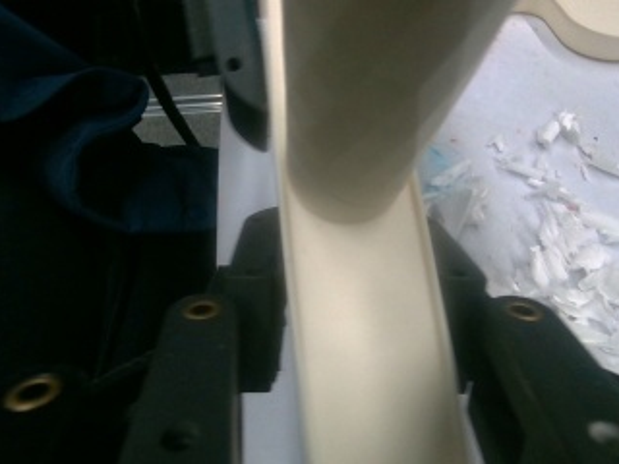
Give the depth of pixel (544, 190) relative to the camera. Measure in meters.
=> 0.224
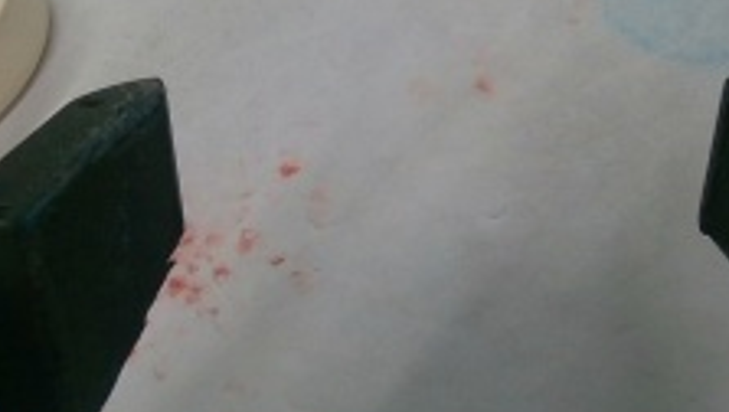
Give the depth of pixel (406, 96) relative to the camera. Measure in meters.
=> 0.151
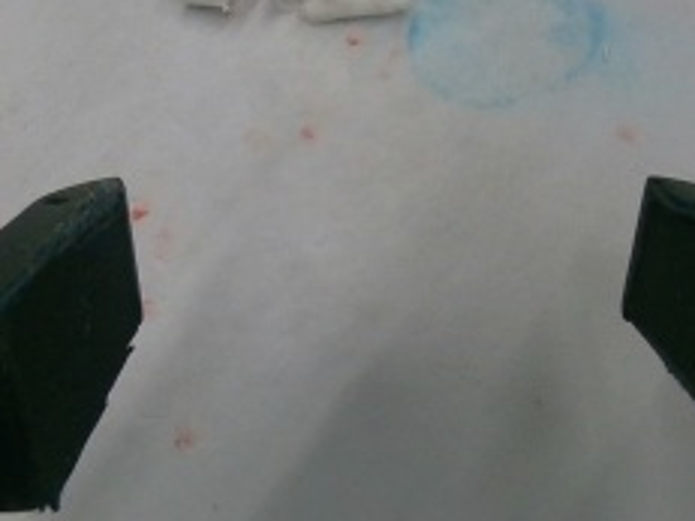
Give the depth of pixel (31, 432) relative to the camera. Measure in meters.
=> 0.074
